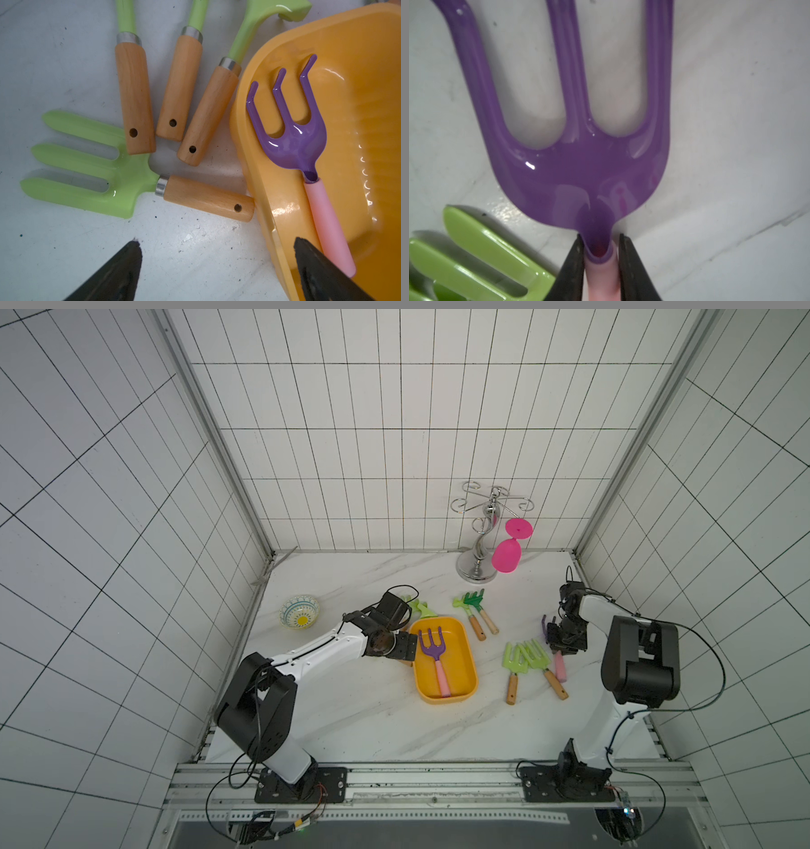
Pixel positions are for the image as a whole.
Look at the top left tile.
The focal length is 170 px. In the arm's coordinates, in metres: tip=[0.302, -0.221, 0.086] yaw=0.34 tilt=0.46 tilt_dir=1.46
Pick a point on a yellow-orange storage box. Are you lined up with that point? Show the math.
Yellow-orange storage box: at (381, 104)
Spot straight below the gripper: (199, 209)
Error right in the image ≈ 0.175 m
Error up in the image ≈ 0.086 m
Image right, in the arm's axes = (cos(yaw), sin(yaw)) = (cos(0.34), sin(0.34)) = (0.943, 0.333)
Image up, in the arm's axes = (-sin(yaw), cos(yaw)) = (-0.333, 0.943)
Move = error right × image right + error up × image up = 0.175 × (0.943, 0.333) + 0.086 × (-0.333, 0.943) = (0.136, 0.139) m
Target = tip + move = (0.302, -0.221) + (0.136, 0.139) = (0.438, -0.082) m
Length of the move = √(0.136² + 0.139²) = 0.194 m
Lined up (within 0.02 m)? 0.194 ≥ 0.02, so no
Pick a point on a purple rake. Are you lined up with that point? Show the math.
Purple rake: at (292, 140)
Spot straight below the gripper: (199, 209)
Error right in the image ≈ 0.093 m
Error up in the image ≈ 0.054 m
Image right, in the arm's axes = (cos(yaw), sin(yaw)) = (cos(0.34), sin(0.34)) = (0.943, 0.333)
Image up, in the arm's axes = (-sin(yaw), cos(yaw)) = (-0.333, 0.943)
Move = error right × image right + error up × image up = 0.093 × (0.943, 0.333) + 0.054 × (-0.333, 0.943) = (0.070, 0.082) m
Target = tip + move = (0.302, -0.221) + (0.070, 0.082) = (0.372, -0.139) m
Length of the move = √(0.070² + 0.082²) = 0.108 m
Lined up (within 0.02 m)? 0.108 ≥ 0.02, so no
